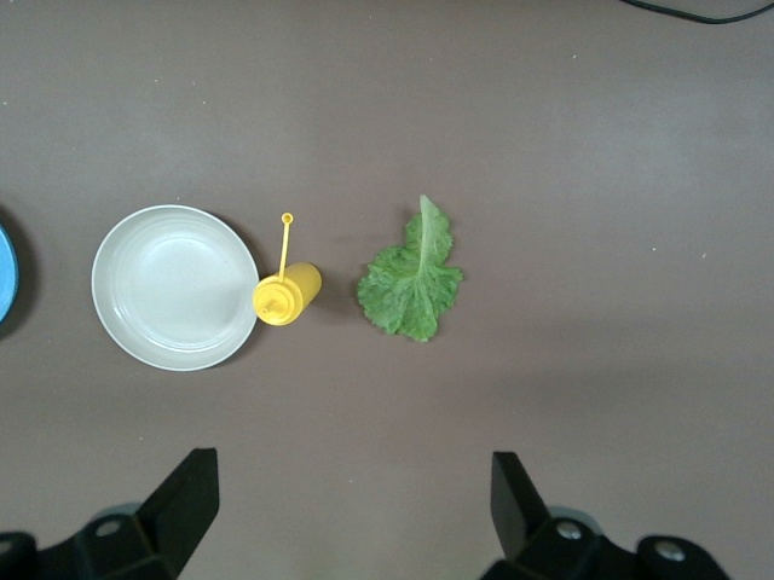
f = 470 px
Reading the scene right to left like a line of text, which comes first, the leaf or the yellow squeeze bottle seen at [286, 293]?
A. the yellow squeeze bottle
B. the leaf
B
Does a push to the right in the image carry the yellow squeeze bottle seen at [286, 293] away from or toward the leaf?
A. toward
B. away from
A
